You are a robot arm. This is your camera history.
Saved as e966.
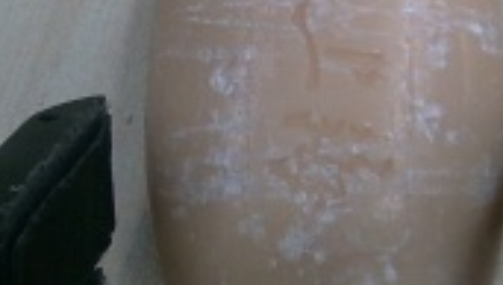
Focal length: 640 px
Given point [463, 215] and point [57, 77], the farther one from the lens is point [57, 77].
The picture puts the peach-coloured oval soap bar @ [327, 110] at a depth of 9 centimetres.
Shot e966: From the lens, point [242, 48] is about 10 centimetres away.
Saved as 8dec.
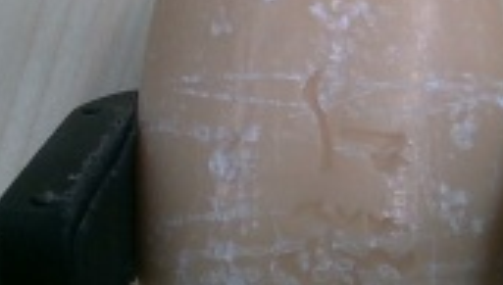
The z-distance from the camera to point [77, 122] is 9 centimetres.
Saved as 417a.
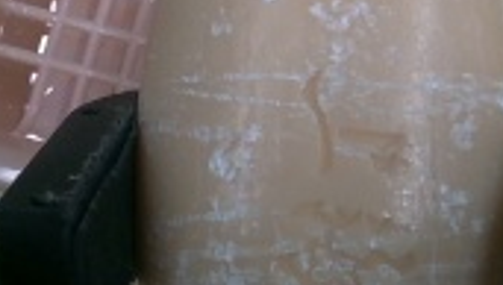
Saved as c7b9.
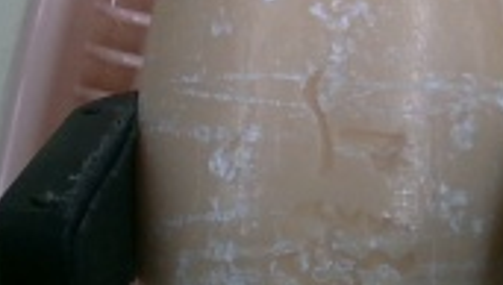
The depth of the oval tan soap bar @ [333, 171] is 7 centimetres.
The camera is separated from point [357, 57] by 8 centimetres.
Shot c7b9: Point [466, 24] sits 8 centimetres from the camera.
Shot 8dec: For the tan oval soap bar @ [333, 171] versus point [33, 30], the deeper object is point [33, 30].
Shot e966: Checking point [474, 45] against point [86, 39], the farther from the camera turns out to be point [86, 39].
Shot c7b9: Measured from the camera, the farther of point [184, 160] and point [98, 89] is point [98, 89].
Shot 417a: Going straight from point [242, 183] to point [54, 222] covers 2 centimetres.
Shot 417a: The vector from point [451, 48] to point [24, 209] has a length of 5 centimetres.
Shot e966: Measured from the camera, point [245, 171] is 9 centimetres away.
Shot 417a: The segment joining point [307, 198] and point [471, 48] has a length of 3 centimetres.
